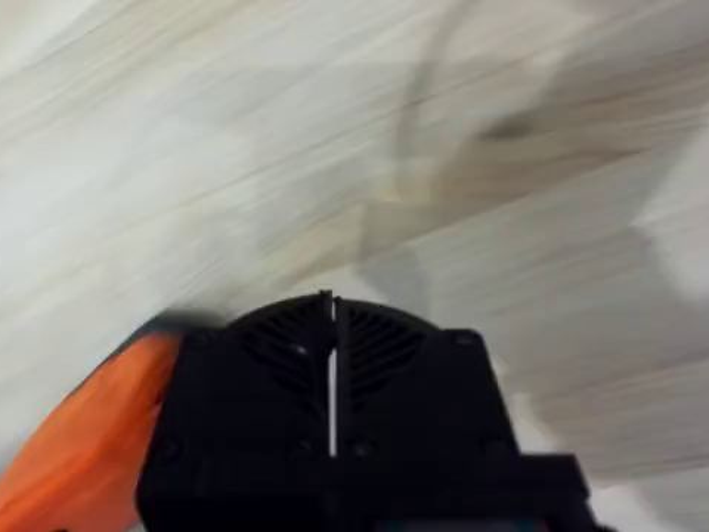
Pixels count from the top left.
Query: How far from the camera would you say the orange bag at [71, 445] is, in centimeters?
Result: Looks like 26.2 centimeters.
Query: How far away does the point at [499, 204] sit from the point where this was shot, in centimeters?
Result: Looks like 24.5 centimeters.
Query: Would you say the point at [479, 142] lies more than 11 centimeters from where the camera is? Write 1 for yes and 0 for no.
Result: 1
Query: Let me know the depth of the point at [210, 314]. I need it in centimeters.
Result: About 31.2 centimeters from the camera.
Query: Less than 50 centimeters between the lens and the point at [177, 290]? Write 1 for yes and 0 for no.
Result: 1
